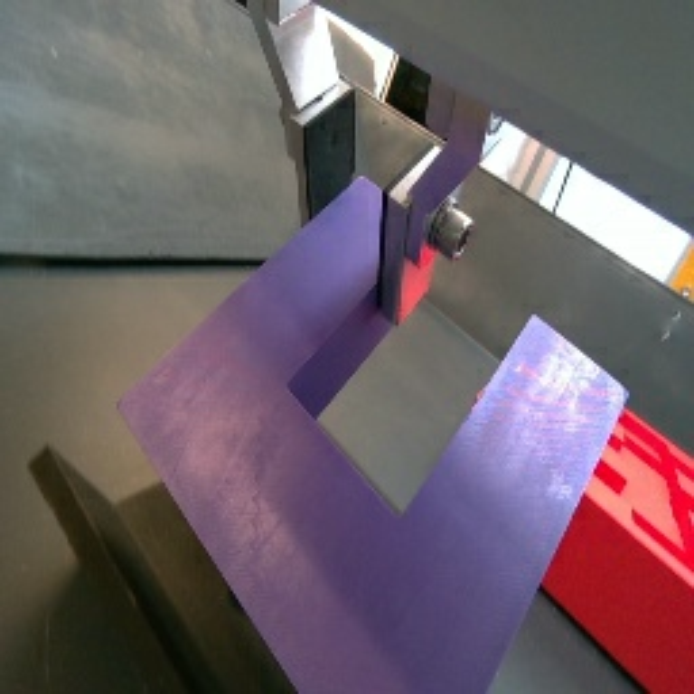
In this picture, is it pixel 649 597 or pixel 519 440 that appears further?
pixel 649 597

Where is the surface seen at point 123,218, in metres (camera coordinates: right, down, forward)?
(-0.147, -0.066, 0.287)

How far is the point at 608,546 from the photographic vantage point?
22.2cm

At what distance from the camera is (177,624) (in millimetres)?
133

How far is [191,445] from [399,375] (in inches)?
9.44

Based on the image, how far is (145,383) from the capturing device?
163 mm

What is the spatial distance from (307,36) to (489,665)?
18.6 cm

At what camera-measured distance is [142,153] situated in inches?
12.13

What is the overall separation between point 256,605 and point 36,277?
20.2cm

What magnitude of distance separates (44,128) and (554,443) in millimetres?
304

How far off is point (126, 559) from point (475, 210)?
51.0 cm

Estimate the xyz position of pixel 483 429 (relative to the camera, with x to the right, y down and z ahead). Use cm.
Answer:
(5.3, 2.3, 15.4)

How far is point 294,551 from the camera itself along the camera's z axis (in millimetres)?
135

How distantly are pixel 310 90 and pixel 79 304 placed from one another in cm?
15.9

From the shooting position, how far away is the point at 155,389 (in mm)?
162

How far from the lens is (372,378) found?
0.34m

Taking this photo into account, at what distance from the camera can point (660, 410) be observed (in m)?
0.46

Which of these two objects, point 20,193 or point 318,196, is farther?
point 20,193

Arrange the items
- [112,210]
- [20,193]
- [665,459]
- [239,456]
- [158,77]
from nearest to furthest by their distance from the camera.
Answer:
[239,456] < [20,193] < [112,210] < [158,77] < [665,459]

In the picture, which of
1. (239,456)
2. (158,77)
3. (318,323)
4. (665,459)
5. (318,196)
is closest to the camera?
(239,456)

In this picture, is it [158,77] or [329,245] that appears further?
[158,77]

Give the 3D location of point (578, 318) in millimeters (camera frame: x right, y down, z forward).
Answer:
(278, -24, 488)

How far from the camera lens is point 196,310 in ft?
0.96
